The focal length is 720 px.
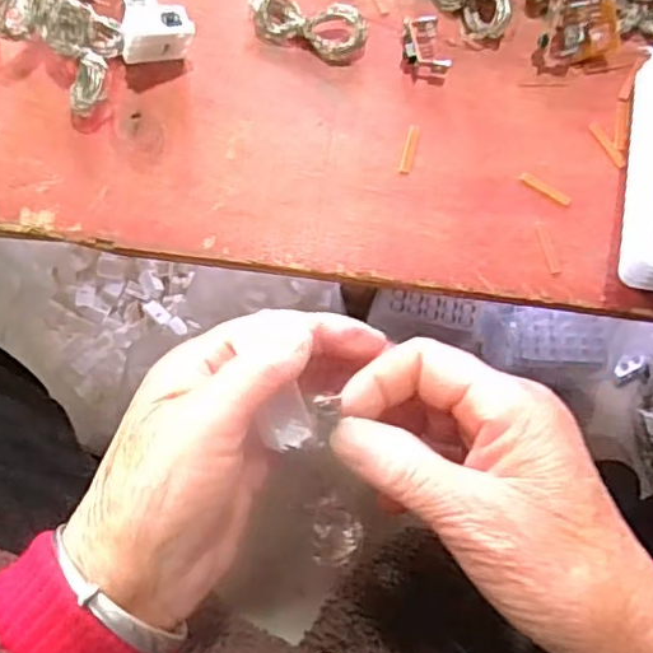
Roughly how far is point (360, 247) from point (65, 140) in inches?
5.16

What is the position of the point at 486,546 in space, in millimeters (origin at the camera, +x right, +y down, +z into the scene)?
(50, 69, 231)

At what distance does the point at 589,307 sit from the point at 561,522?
101 mm

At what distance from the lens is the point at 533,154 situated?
308 millimetres

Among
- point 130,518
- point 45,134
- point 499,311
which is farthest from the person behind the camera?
point 499,311

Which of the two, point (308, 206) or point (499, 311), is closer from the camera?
point (308, 206)

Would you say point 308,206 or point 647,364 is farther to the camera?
point 647,364

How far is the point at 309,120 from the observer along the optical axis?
304mm

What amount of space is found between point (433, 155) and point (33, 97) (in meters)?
0.170

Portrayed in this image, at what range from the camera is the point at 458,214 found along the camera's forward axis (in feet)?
0.985

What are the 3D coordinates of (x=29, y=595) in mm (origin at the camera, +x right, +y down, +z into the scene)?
(-94, 85, 218)

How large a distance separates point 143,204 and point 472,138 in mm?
139

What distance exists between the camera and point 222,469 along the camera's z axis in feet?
0.769

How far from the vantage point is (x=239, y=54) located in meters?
0.310

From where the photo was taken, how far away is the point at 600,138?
1.023ft

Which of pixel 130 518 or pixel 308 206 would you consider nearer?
pixel 130 518

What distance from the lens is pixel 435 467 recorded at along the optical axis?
9.51 inches

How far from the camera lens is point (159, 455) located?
229 millimetres

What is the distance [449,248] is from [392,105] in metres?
0.066

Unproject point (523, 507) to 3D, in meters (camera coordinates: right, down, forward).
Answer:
(0.061, 0.057, 0.232)

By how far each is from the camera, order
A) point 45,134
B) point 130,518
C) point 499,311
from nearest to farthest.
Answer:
point 130,518 → point 45,134 → point 499,311

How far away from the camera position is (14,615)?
217mm

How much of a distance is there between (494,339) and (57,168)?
1.841ft
